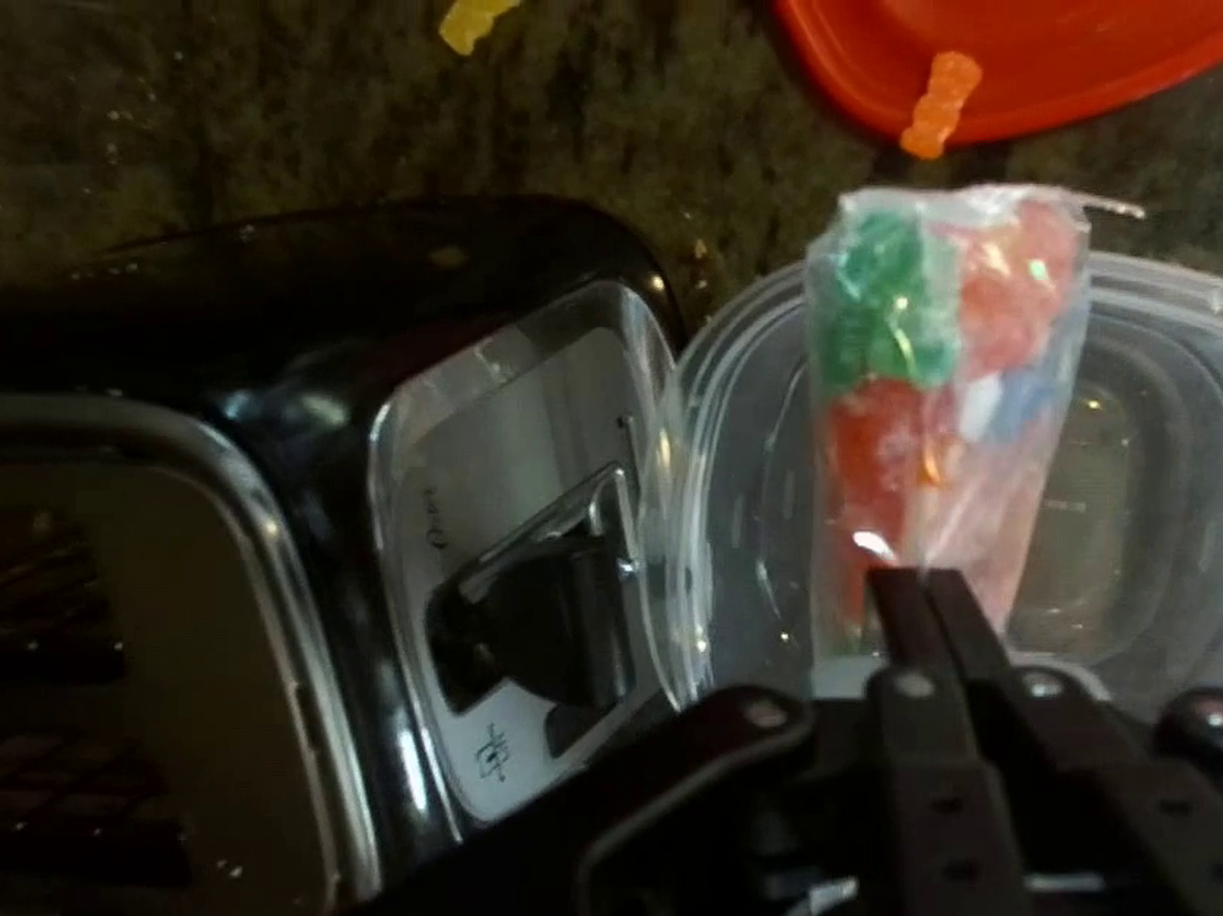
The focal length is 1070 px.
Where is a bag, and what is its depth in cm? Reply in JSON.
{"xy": [939, 366], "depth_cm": 16.6}
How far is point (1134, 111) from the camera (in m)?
0.289
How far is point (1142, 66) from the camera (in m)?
0.277
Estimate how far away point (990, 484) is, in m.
0.172
